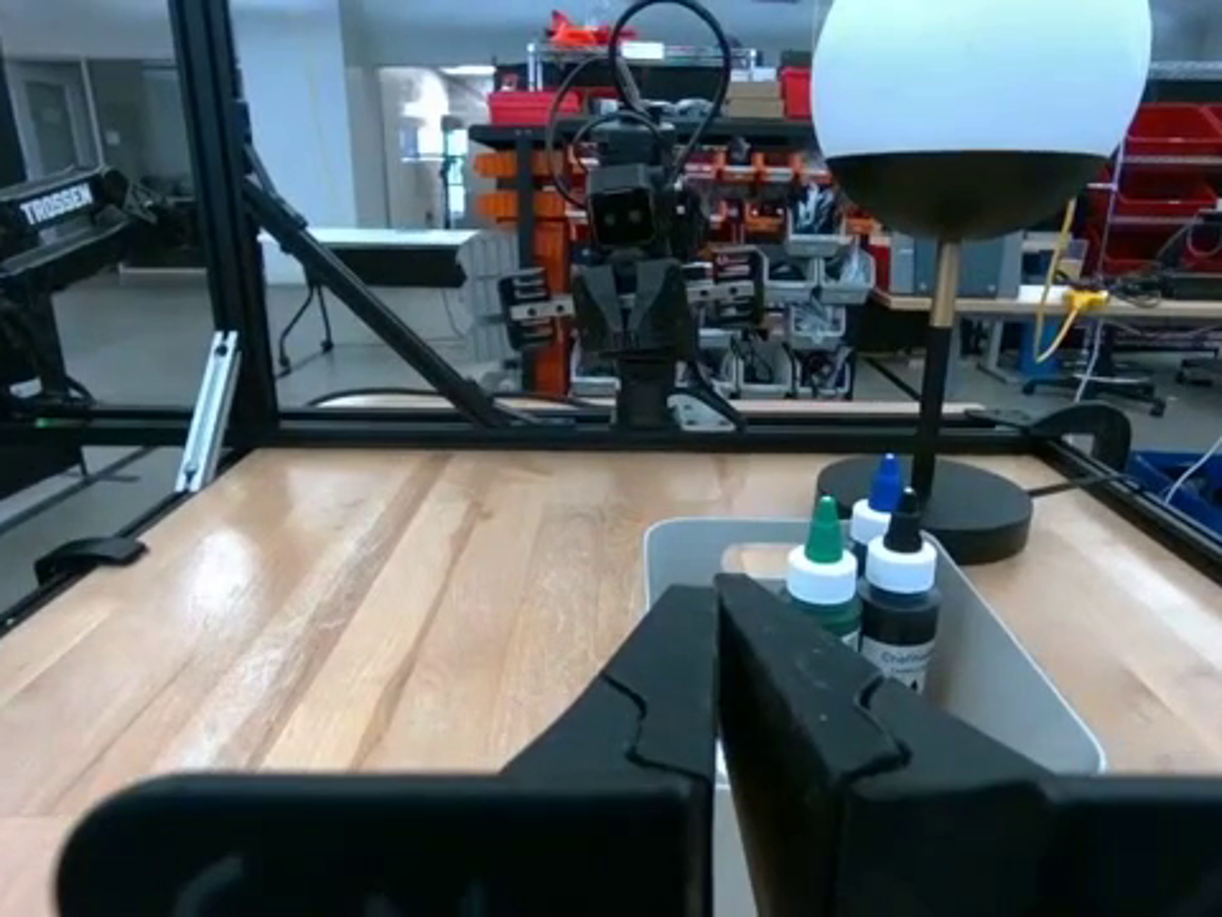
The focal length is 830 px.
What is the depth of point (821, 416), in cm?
79.3
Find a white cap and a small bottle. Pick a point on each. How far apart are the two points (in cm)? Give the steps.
White cap: pixel (818, 582), depth ~ 32.5 cm
Small bottle: pixel (897, 587), depth ~ 32.9 cm
Difference across the image ~ 3.2 cm
Depth difference = 32.9 - 32.5 = 0.4 cm
Distance = sqrt(difference across the image**2 + depth difference**2) = sqrt(3.2**2 + 0.4**2) = 3.2 cm
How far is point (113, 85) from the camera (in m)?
4.095
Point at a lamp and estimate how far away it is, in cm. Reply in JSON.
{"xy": [976, 92], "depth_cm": 45.9}
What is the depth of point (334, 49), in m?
4.433
